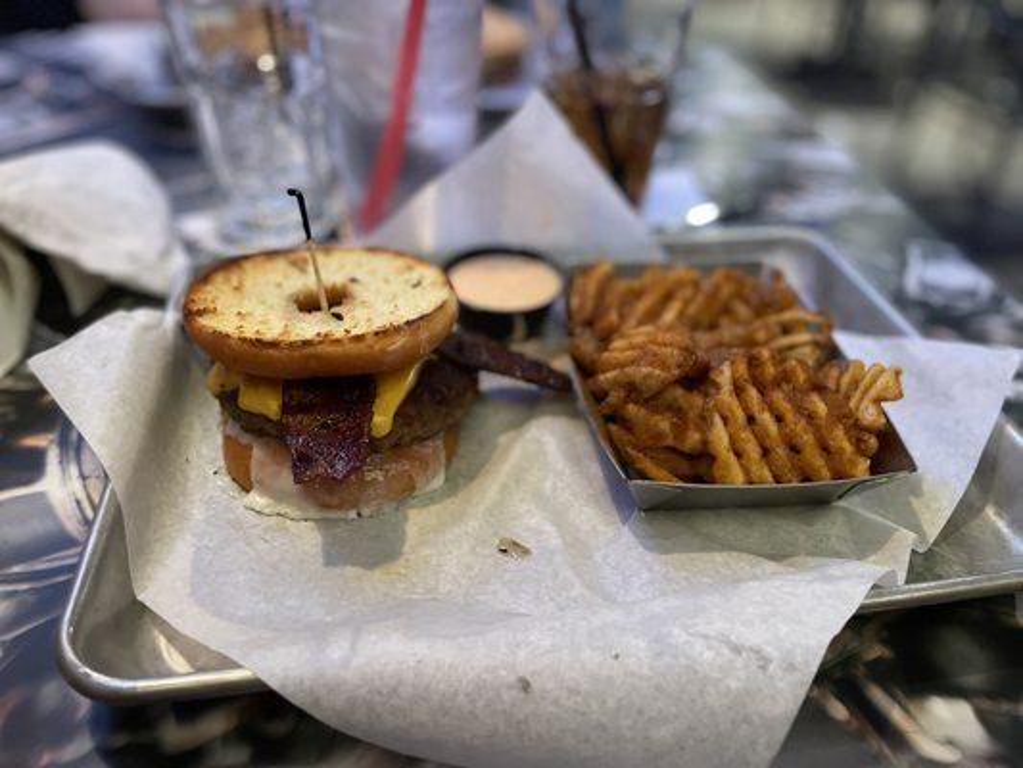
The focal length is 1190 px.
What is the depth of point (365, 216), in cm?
65.1
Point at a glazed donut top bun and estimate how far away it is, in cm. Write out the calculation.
Pixel: (311, 336)
Opposite edges: (183, 317), (457, 308)
Span in pixels = sqrt((457 - 183)^2 + (317 - 308)^2) = 274 px
Physical span: about 10.6 cm
Distance from the camera = focal length * physical span / span in pixels = 1190 * 10.6 / 274 = 46.0 cm
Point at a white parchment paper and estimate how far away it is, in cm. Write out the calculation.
Pixel: (469, 603)
Opposite edges: (39, 373), (822, 649)
Span in pixels = sqrt((822 - 39)^2 + (649 - 373)^2) = 830 px
Physical span: about 29.5 cm
Distance from the camera = focal length * physical span / span in pixels = 1190 * 29.5 / 830 = 42.3 cm
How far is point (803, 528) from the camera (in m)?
0.453
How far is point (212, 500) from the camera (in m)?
0.461
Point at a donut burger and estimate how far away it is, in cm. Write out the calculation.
Pixel: (340, 377)
Opposite edges: (187, 331), (567, 388)
Span in pixels = sqrt((567 - 187)^2 + (388 - 331)^2) = 384 px
Physical span: about 14.7 cm
Distance from the camera = focal length * physical span / span in pixels = 1190 * 14.7 / 384 = 45.6 cm
